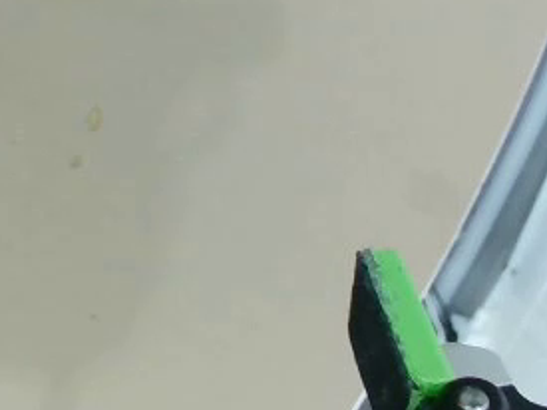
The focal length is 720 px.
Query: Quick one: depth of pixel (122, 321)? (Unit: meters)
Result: 0.371 meters
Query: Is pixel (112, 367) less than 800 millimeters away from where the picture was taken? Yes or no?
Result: yes
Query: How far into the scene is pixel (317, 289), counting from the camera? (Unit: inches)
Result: 15.9 inches
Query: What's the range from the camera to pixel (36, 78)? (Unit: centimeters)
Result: 30.0 centimeters
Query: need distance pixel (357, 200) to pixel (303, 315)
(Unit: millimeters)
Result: 74 millimeters
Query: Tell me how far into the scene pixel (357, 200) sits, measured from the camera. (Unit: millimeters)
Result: 387 millimeters
